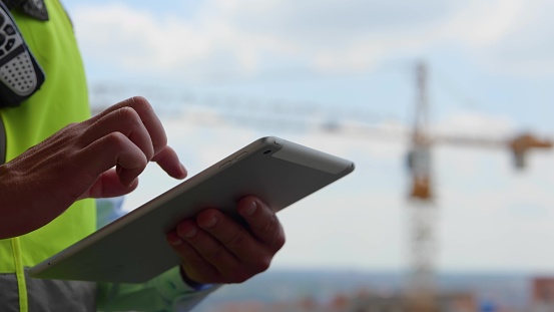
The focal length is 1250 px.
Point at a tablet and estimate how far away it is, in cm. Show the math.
Position in the image: (189, 197)
Endpoints: (33, 275), (349, 161)
Size in pixels = √((349 - 33)² + (275 - 161)²) = 336 px
True size ≈ 25.0 cm
Distance from the camera = focal length · true size / size in pixels = 1250 · 25.0 / 336 = 93.0 cm
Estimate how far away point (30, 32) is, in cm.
104.7
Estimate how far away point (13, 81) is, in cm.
97.8
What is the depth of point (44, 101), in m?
1.040
